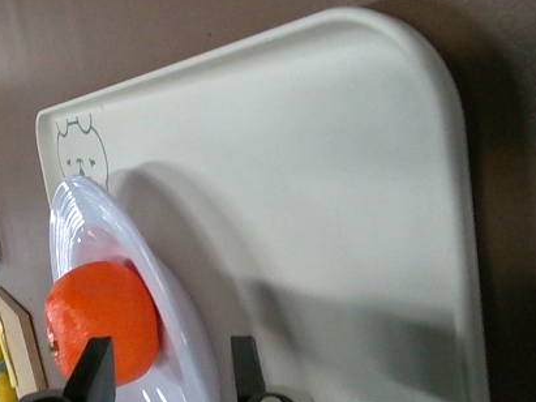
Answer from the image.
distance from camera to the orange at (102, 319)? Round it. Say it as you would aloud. twenty-five centimetres
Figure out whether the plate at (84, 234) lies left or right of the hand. left
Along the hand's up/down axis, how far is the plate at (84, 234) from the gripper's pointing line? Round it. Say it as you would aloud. up: one centimetre
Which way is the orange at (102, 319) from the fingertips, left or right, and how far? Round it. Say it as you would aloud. left: four centimetres
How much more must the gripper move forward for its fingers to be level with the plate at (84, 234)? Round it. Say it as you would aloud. fourteen centimetres
